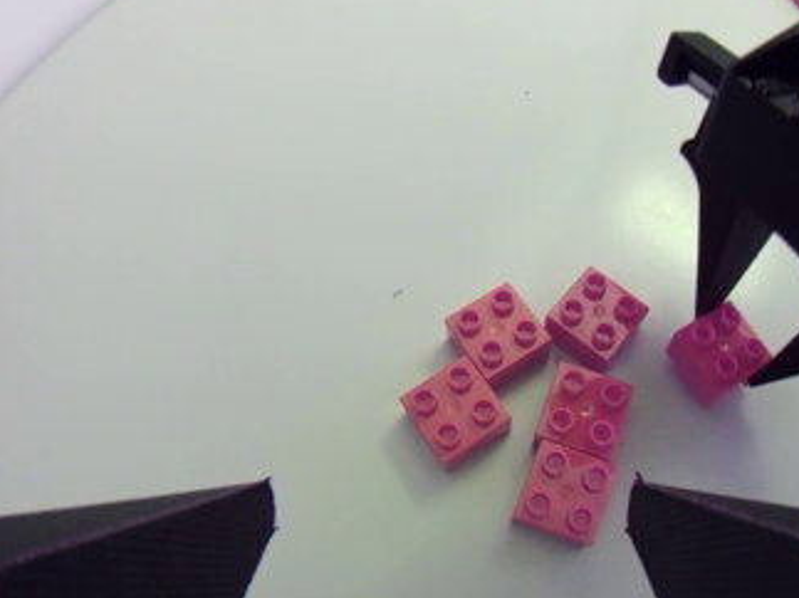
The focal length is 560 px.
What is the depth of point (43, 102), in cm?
36.7
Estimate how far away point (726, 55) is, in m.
0.16
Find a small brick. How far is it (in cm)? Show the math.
Pixel: (458, 416)
Opposite edges: (431, 375), (479, 447)
Size in pixels = √((479 - 431)² + (447 - 375)²) = 87 px
Physical size ≈ 3.3 cm
Depth = focal length · physical size / size in pixels = 560 · 3.3 / 87 = 21.2 cm
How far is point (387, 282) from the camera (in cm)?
25.7
